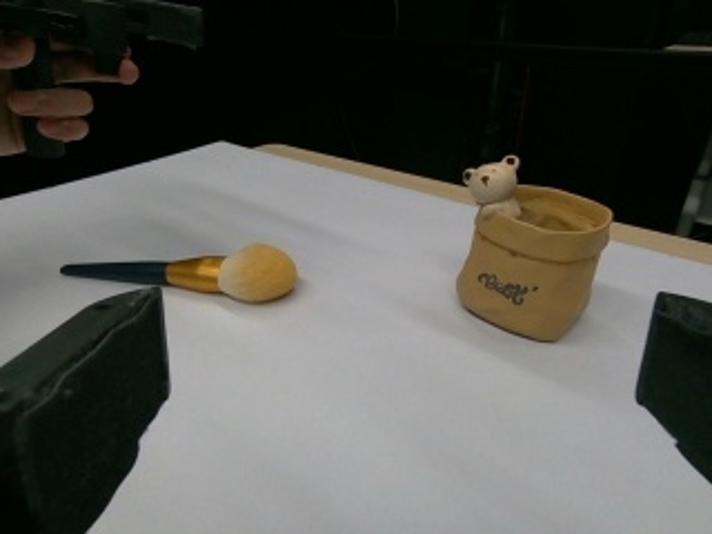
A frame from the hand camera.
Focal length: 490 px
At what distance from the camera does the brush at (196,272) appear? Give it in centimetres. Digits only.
35.0

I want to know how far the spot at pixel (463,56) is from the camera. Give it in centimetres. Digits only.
118.4

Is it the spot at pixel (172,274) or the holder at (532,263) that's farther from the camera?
spot at pixel (172,274)

